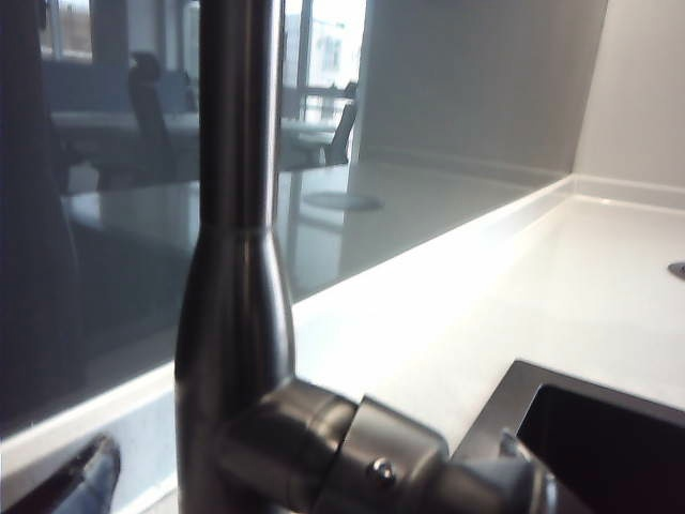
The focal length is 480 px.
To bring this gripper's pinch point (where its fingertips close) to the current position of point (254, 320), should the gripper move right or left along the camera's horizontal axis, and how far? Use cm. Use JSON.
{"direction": "left", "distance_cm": 2.2}

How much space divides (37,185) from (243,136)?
8.7 centimetres

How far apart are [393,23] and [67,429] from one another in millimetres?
320

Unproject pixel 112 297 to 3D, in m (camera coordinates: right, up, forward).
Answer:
(-0.102, -0.017, 0.209)

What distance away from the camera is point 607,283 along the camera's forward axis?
1.954 ft

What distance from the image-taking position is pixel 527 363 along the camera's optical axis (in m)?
0.374

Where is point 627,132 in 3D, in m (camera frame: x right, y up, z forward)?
(0.641, 0.293, 1.134)

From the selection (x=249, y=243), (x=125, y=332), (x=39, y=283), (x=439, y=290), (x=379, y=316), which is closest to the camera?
(x=249, y=243)

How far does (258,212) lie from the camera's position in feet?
0.500

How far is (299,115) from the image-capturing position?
28.7cm

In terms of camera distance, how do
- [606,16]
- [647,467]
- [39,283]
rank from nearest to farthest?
[39,283]
[647,467]
[606,16]

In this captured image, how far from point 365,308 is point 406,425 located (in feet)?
0.760

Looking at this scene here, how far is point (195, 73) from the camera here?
22.0 centimetres

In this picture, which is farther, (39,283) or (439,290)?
(439,290)

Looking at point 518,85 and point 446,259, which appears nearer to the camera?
point 446,259

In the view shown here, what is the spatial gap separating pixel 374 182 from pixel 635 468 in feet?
0.876

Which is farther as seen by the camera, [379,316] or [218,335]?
[379,316]

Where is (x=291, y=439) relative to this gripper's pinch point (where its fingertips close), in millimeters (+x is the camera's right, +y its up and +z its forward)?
(-9, -16, 51)

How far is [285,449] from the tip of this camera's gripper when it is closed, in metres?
0.054

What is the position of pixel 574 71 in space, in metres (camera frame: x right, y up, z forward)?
(0.437, 0.367, 0.958)

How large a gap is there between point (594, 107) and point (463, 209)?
79.2 cm

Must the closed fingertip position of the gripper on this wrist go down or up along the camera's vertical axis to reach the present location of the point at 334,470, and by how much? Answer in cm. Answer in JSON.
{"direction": "down", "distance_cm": 2.1}

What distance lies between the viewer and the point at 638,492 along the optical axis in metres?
0.320

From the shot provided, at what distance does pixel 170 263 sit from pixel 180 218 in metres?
0.022

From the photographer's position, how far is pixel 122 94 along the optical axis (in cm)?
19.2

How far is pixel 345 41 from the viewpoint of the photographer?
0.309 m

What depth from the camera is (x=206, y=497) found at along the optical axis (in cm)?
16.5
